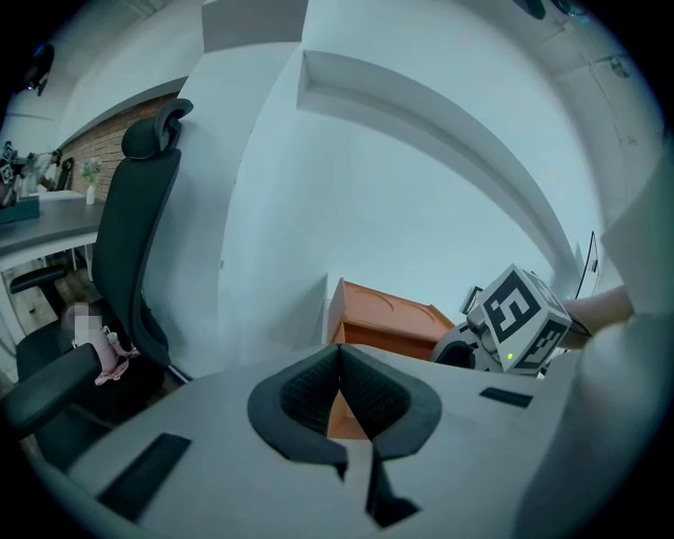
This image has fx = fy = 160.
Input: Please identify which of the point at x=403, y=315 and the point at x=417, y=232 is nearest the camera. Return JSON.
Output: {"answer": "point at x=403, y=315"}
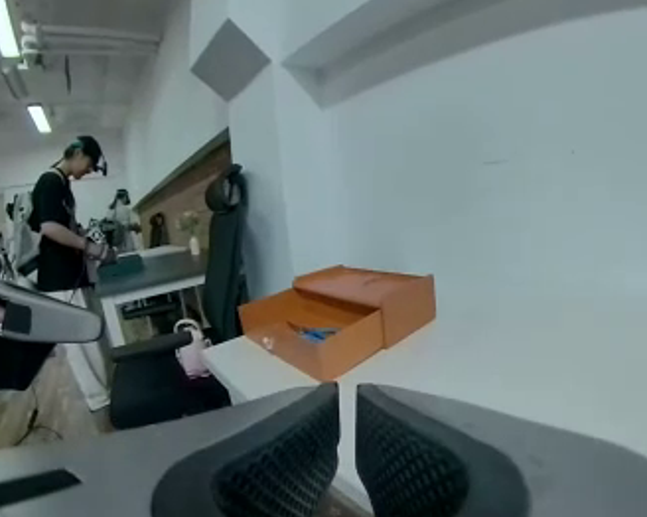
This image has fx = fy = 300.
Input: Please identify which of the point at x=174, y=198 and the point at x=283, y=127 is nearest the camera. Return JSON.
Output: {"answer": "point at x=283, y=127"}
